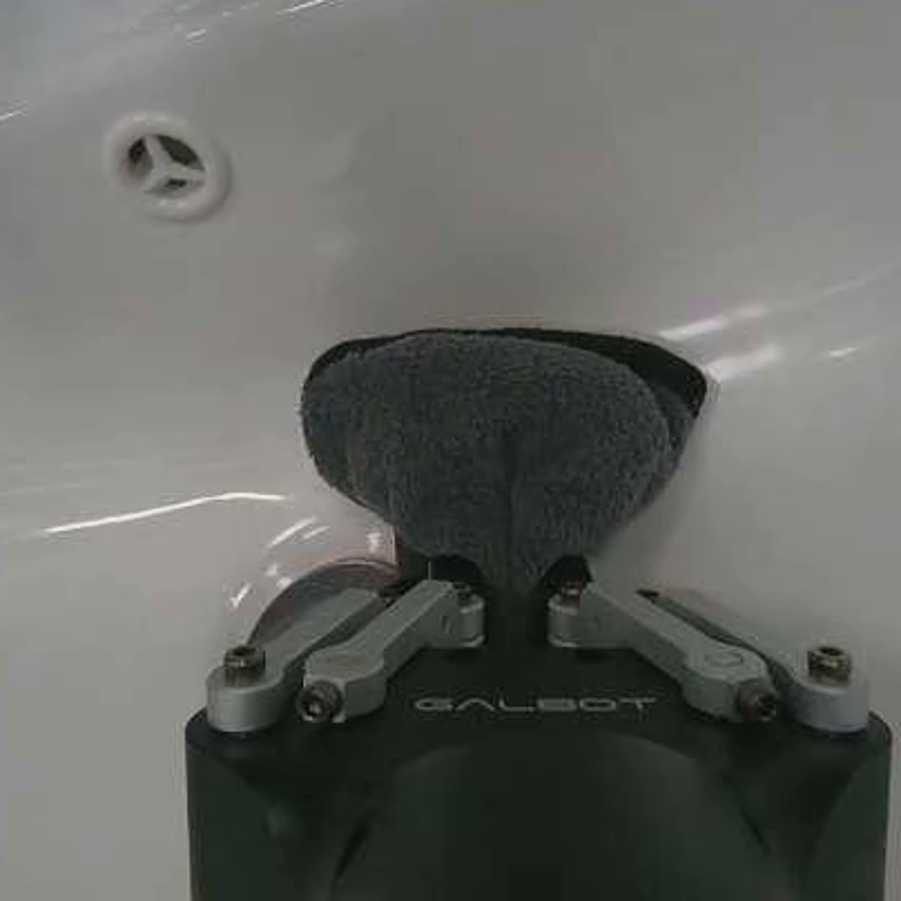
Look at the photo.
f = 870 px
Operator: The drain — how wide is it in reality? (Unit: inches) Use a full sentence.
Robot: For the drain, the width is 1.1 in.
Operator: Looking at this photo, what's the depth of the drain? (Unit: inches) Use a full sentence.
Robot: The estimated depth of the drain from the camera is 7.9 in.
